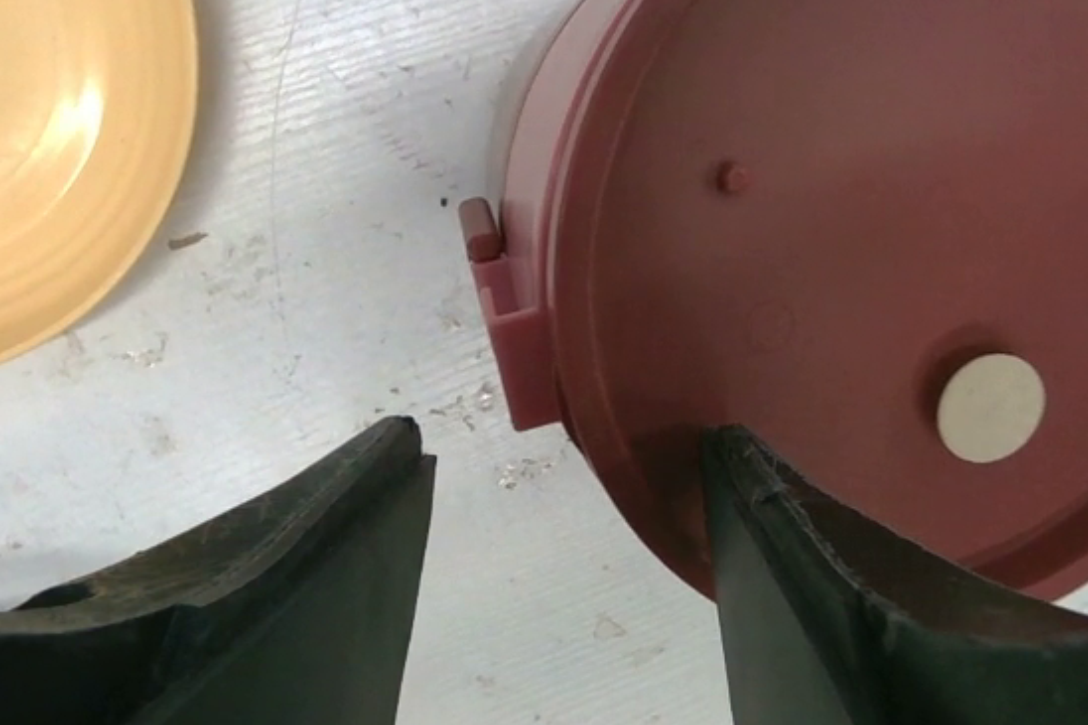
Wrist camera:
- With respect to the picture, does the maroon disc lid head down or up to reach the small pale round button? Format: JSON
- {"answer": "down"}
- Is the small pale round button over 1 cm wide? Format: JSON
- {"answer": true}
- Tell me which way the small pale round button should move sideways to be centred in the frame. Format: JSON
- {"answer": "left"}
